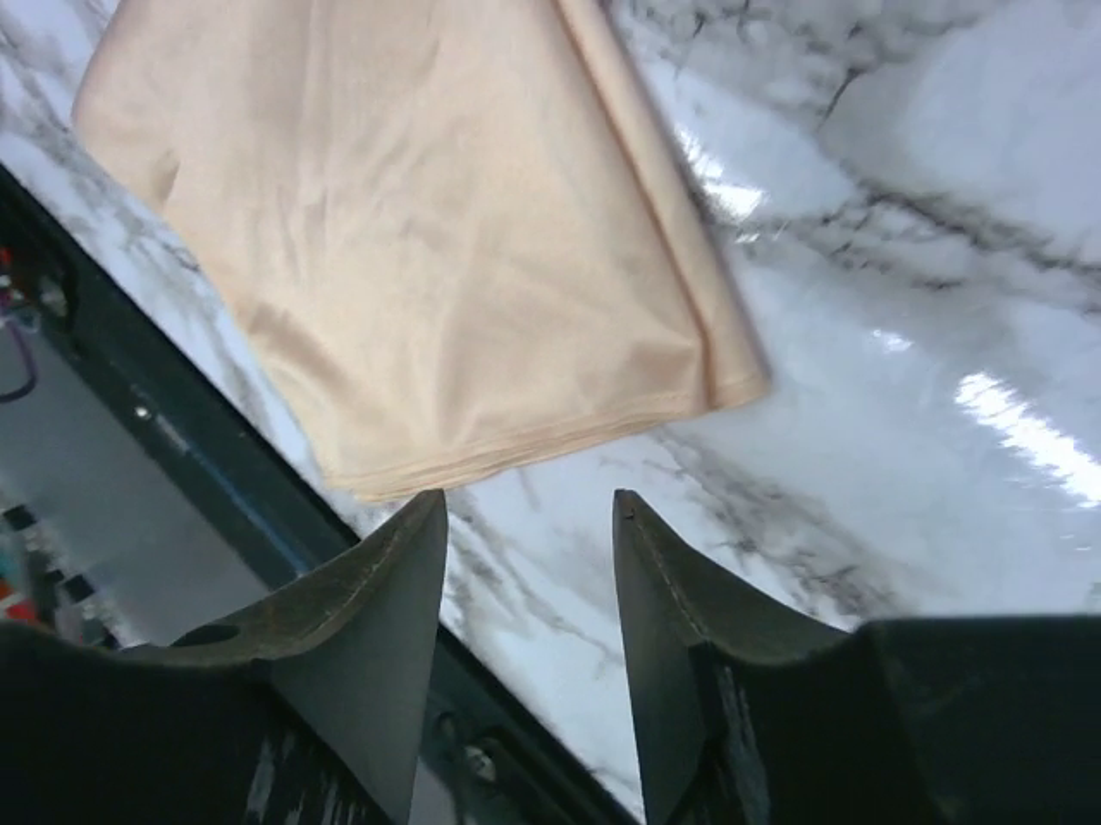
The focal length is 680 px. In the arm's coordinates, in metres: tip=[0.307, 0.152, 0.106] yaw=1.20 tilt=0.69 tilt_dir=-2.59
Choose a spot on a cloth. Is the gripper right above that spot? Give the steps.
Cloth: at (430, 198)
Where the gripper would land: (688, 369)
Offset right in the image ≈ -0.106 m
Offset up in the image ≈ 0.044 m
Image right, in the arm's axes = (cos(yaw), sin(yaw)) = (cos(1.20), sin(1.20)) = (0.362, 0.932)
Image up, in the arm's axes = (-sin(yaw), cos(yaw)) = (-0.932, 0.362)
Move = offset right × image right + offset up × image up = -0.106 × (0.362, 0.932) + 0.044 × (-0.932, 0.362) = (-0.079, -0.083) m
New position = tip + move = (0.307, 0.152) + (-0.079, -0.083) = (0.228, 0.069) m
Length of the move = √((-0.079)² + (-0.083)²) = 0.115 m
Lined up (within 0.02 m)? 0.115 ≥ 0.02, so no
